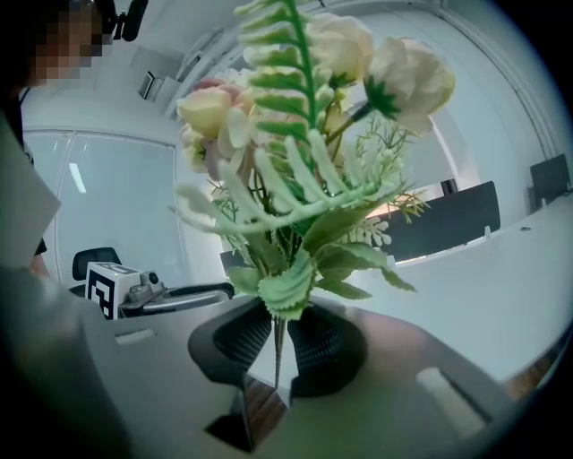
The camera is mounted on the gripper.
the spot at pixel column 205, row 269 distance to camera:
122.9 cm
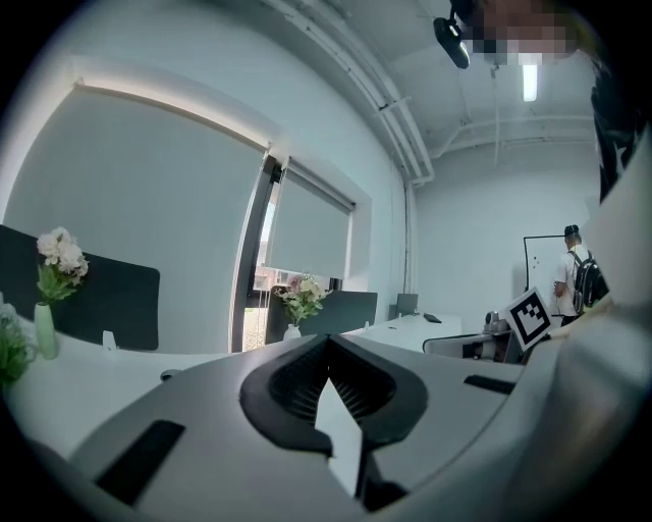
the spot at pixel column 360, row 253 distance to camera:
116.1 cm
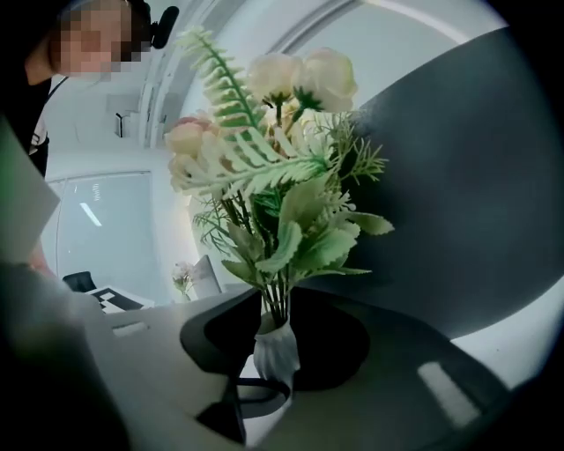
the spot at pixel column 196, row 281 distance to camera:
56.4 cm
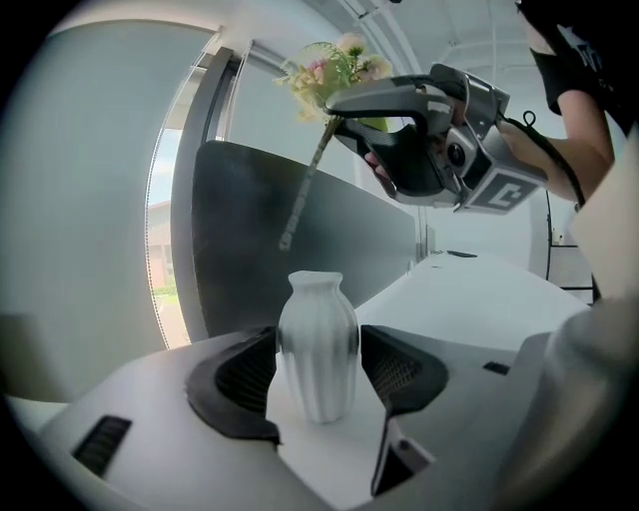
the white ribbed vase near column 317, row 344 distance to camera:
7.5 cm
